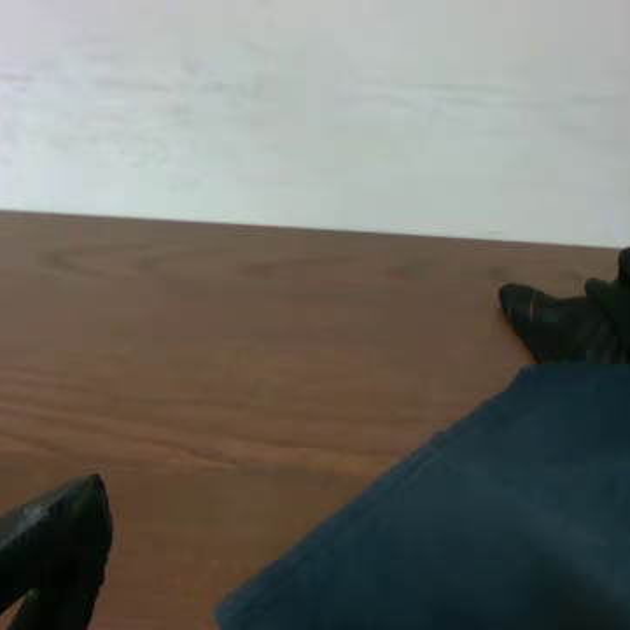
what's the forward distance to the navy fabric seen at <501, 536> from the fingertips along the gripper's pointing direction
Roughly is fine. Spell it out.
Fourteen centimetres.
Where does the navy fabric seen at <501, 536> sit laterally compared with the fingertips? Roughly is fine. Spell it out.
Right by six centimetres.
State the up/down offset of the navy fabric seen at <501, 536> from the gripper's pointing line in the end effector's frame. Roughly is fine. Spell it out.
Down by fifteen centimetres.
